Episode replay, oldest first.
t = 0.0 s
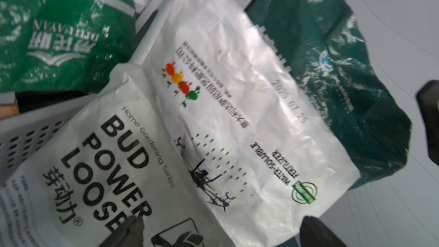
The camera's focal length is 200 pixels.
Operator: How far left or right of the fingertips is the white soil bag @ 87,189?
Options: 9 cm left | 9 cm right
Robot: 9 cm left
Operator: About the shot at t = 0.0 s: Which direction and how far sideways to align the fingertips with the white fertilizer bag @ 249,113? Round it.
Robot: 2 cm right
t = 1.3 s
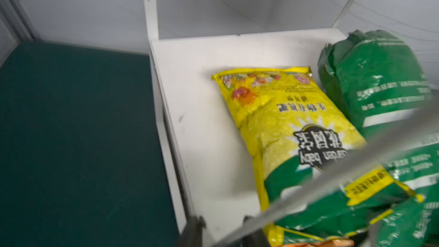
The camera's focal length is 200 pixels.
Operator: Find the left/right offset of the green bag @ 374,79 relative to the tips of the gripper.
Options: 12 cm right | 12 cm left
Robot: 12 cm right
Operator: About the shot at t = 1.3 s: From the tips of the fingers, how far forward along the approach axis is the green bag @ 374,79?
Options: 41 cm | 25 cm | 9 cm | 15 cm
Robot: 9 cm
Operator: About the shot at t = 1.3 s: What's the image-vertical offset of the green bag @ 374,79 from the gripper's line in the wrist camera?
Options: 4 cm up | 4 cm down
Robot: 4 cm up
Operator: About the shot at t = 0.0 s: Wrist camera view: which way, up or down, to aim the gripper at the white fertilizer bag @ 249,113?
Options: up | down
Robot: up
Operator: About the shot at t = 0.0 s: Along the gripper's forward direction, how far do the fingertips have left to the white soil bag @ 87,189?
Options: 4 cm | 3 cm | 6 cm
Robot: 4 cm
